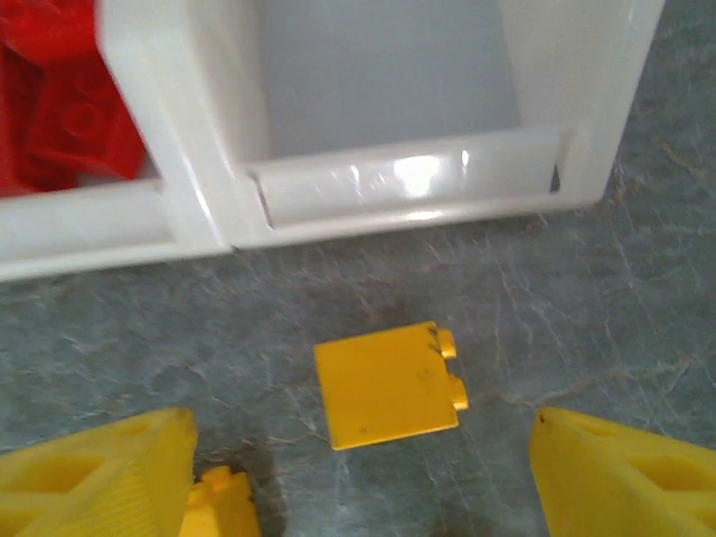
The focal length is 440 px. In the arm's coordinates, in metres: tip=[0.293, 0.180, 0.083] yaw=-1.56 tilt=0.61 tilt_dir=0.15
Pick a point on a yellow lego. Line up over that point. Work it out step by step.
Yellow lego: at (386, 384)
Spot straight below the gripper: (376, 402)
Gap right in the picture ≈ 0.003 m
Gap up in the picture ≈ 0.006 m
Picture right, in the arm's axes = (cos(yaw), sin(yaw)) = (cos(-1.56), sin(-1.56)) = (0.011, -1.000)
Picture up, in the arm's axes = (-sin(yaw), cos(yaw)) = (1.000, 0.011)
Move = gap right × picture right + gap up × picture up = 0.003 × (0.011, -1.000) + 0.006 × (1.000, 0.011) = (0.006, -0.003) m
New position = tip + move = (0.293, 0.180) + (0.006, -0.003) = (0.299, 0.177) m
Length of the move = √(0.006² + (-0.003)²) = 0.007 m
Already lined up (within 0.02 m)? 0.007 < 0.02, so yes
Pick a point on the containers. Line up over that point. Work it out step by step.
Containers: at (403, 180)
Spot straight below the gripper: (376, 402)
Gap right in the picture ≈ 0.009 m
Gap up in the picture ≈ 0.064 m
Picture right, in the arm's axes = (cos(yaw), sin(yaw)) = (cos(-1.56), sin(-1.56)) = (0.011, -1.000)
Picture up, in the arm's axes = (-sin(yaw), cos(yaw)) = (1.000, 0.011)
Move = gap right × picture right + gap up × picture up = 0.009 × (0.011, -1.000) + 0.064 × (1.000, 0.011) = (0.064, -0.008) m
New position = tip + move = (0.293, 0.180) + (0.064, -0.008) = (0.357, 0.172) m
Length of the move = √(0.064² + (-0.008)²) = 0.064 m
Already lined up (within 0.02 m)? 0.064 ≥ 0.02, so no
